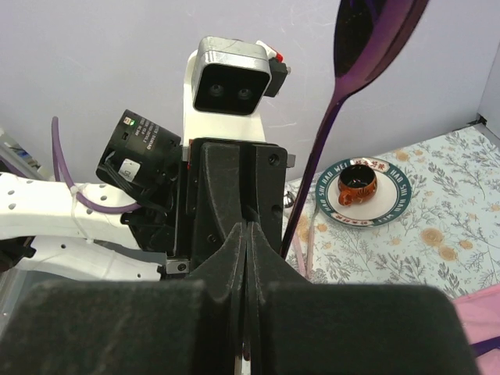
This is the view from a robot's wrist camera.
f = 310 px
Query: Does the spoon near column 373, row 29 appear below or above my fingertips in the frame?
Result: above
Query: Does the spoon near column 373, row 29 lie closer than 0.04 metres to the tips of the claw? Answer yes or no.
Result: no
